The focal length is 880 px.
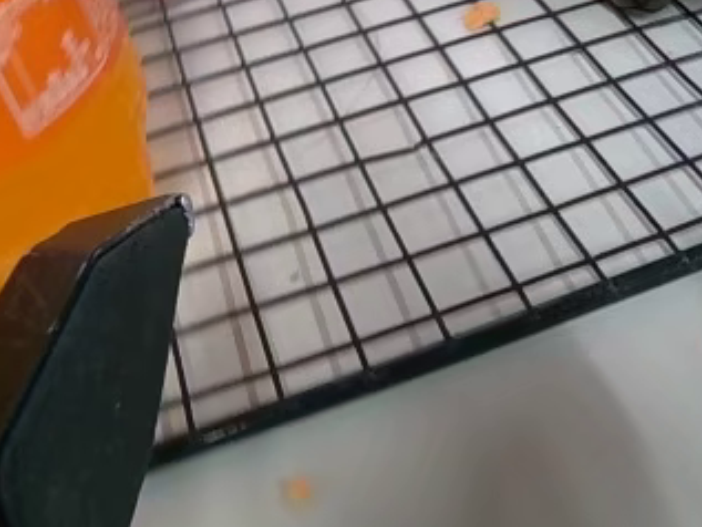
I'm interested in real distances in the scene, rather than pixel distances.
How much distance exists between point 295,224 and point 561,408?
5.9 cm

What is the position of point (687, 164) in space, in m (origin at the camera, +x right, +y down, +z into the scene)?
(0.061, -0.018, 0.155)

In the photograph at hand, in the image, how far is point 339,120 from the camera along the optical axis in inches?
6.98

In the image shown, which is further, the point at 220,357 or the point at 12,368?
the point at 220,357

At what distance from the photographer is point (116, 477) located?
0.084 m

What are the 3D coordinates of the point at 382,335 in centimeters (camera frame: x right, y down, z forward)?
(0.5, 1.1, 14.1)

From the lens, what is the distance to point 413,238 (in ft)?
0.504

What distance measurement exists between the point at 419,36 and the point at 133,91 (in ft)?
0.237

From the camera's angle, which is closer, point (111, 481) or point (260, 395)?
point (111, 481)

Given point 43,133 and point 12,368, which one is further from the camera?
point 43,133

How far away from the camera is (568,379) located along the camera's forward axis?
130mm

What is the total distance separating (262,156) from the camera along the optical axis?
174 millimetres

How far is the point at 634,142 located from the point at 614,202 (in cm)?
1.6

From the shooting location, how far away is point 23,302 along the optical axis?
0.078 metres

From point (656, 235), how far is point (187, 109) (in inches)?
3.96

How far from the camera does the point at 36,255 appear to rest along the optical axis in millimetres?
86

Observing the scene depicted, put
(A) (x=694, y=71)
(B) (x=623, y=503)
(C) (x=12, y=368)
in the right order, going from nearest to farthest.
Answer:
(C) (x=12, y=368)
(B) (x=623, y=503)
(A) (x=694, y=71)

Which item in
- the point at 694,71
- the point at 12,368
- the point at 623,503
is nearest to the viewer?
the point at 12,368

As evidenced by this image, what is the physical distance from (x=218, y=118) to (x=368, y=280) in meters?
0.058

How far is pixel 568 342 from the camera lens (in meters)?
0.134

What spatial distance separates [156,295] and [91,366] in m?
0.023

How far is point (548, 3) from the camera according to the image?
195mm

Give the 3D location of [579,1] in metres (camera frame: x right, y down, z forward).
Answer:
(0.052, -0.060, 0.194)
